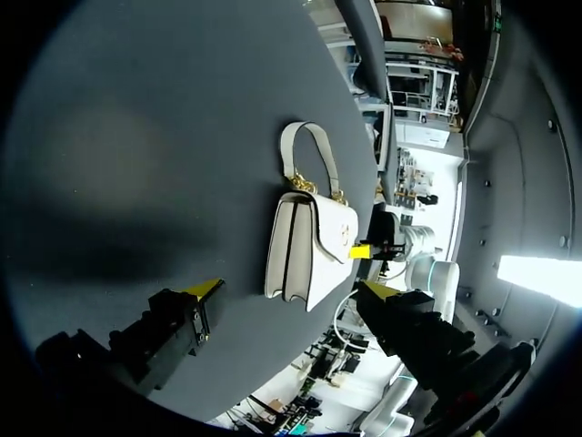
<question>I'd like the distance from the camera to the bag @ (308, 237). Reply in plain English.</question>
<answer>The depth of the bag @ (308, 237) is 0.206 meters.</answer>
<question>I want to know how far the point at (398, 258) is from the camera. Reply in plain English.</question>
<answer>The point at (398, 258) lies at roughly 0.381 meters from the camera.</answer>
<question>Checking: how far is the point at (305, 149) from the point at (315, 328)? Reply in plain English.</question>
<answer>The segment joining the point at (305, 149) and the point at (315, 328) has a length of 0.466 meters.</answer>
<question>What's the spatial distance between the point at (226, 175) and the bag @ (308, 237)? Reply in plain English.</question>
<answer>The direct distance between the point at (226, 175) and the bag @ (308, 237) works out to 0.106 meters.</answer>
<question>Is the point at (315, 328) out past 0.3 meters from the camera?</question>
<answer>yes</answer>
